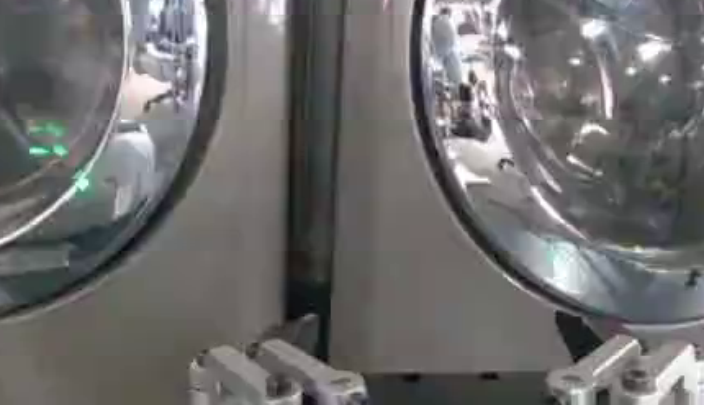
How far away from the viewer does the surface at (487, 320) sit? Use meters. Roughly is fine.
0.57
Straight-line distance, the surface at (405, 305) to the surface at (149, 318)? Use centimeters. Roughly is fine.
27
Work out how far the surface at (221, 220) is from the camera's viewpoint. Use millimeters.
588
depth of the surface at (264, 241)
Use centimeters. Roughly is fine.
59
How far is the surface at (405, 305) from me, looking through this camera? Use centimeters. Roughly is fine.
56
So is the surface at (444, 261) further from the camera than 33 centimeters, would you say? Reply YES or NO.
YES
